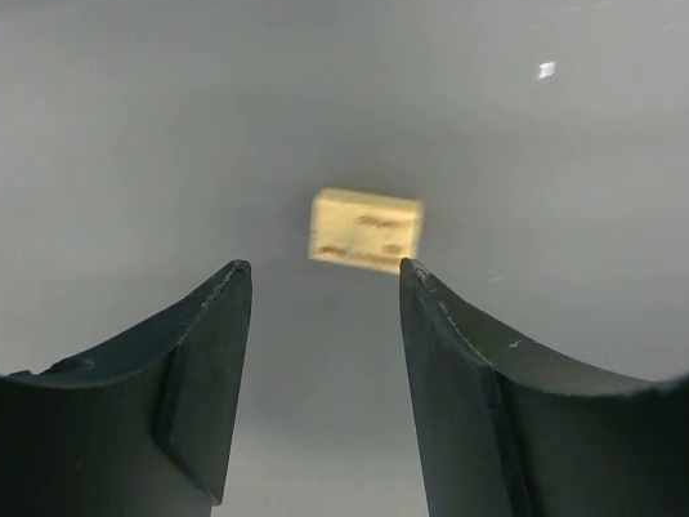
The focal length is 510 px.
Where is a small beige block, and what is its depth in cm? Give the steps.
Location: (359, 230)
Edge pixels: (312, 223), (417, 238)
Size in pixels = √((417 - 312)² + (238 - 223)²) = 106 px
Actual size ≈ 3.4 cm
Depth = focal length · actual size / size in pixels = 510 · 3.4 / 106 = 16.4 cm
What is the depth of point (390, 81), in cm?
15.2
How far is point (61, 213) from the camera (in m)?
0.204
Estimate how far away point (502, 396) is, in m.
0.060
